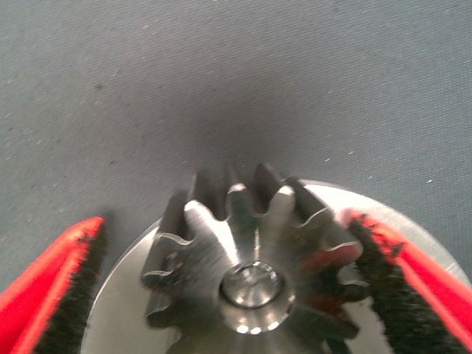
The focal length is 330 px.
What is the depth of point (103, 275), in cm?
11.2
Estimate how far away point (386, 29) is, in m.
0.10
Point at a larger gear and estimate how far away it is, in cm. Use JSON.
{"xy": [251, 272], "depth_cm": 7.5}
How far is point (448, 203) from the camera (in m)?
0.11
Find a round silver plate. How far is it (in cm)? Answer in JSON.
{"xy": [126, 301], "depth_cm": 10.9}
